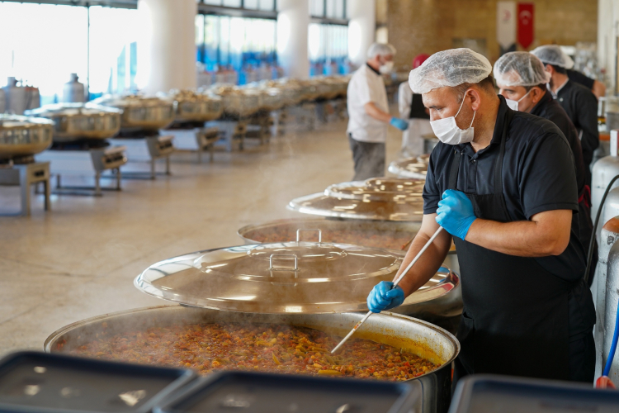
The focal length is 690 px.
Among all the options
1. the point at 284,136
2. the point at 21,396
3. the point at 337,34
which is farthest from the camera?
the point at 337,34

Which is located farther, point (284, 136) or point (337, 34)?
point (337, 34)

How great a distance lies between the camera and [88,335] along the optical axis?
1968 mm

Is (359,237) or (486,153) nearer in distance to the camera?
(486,153)

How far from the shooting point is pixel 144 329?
2.12m

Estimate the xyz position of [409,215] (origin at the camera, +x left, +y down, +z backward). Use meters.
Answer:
(-0.44, 0.04, -3.05)

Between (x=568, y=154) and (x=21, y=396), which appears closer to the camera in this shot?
(x=21, y=396)

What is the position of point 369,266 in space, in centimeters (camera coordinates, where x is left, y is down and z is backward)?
(-19, 19, -215)

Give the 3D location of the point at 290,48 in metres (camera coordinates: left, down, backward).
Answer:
(0.46, -3.75, -16.33)

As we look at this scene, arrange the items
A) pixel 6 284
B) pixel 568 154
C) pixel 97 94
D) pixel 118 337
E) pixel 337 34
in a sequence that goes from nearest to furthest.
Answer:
pixel 568 154 → pixel 118 337 → pixel 6 284 → pixel 97 94 → pixel 337 34

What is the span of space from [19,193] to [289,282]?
6.29m

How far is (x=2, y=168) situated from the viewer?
20.1 ft

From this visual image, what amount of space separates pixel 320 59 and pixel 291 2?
5.69 metres

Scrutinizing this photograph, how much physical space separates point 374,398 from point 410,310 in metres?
1.24

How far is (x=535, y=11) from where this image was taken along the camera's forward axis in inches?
1027

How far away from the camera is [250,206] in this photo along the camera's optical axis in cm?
679

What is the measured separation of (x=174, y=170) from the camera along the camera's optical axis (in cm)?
905

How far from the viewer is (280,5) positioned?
16.3 m

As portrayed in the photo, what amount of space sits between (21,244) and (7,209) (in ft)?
4.60

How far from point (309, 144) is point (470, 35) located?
16.5 metres

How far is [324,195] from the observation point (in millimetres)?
3473

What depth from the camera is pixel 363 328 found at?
2.11 metres

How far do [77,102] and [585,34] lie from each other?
75.1 ft
